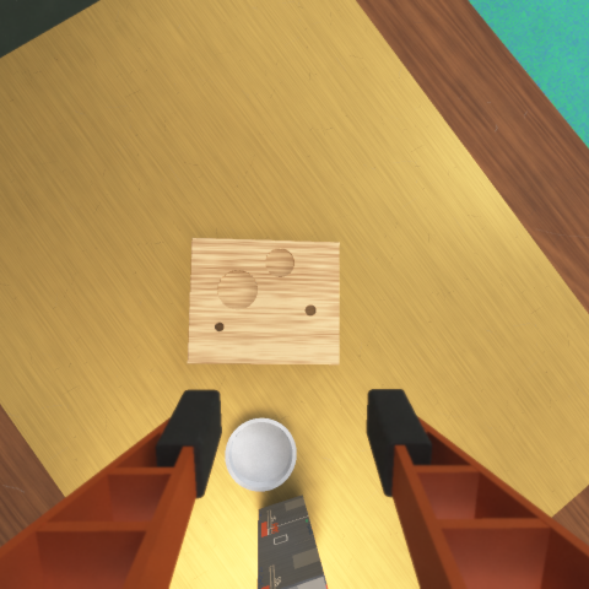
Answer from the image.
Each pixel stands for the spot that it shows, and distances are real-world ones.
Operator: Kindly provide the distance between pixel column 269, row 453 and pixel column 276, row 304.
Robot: 110 mm
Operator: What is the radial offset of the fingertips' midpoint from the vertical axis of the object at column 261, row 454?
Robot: 63 mm
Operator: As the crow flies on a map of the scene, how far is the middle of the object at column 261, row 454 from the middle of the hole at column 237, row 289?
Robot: 121 mm
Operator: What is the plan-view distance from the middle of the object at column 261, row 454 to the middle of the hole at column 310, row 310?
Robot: 110 mm
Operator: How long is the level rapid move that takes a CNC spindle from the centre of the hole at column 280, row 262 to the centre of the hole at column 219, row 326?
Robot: 66 mm
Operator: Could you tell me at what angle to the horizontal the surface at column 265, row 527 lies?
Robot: 90 deg
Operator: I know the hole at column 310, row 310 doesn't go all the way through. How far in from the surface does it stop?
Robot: 9 mm
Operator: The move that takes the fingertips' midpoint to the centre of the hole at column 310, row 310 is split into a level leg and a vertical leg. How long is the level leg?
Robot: 50 mm
